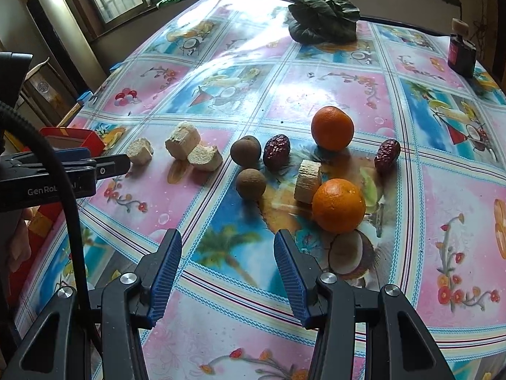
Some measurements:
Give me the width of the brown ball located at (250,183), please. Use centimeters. Somewhere near 2 cm.
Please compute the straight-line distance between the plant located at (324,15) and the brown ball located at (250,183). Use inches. My estimate is 13 in.
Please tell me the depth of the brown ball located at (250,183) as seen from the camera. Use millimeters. The camera is 150 mm from the brown ball located at (250,183).
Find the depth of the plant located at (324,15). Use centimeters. It's 27 cm away.
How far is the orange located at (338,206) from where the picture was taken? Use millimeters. It's about 113 mm away.
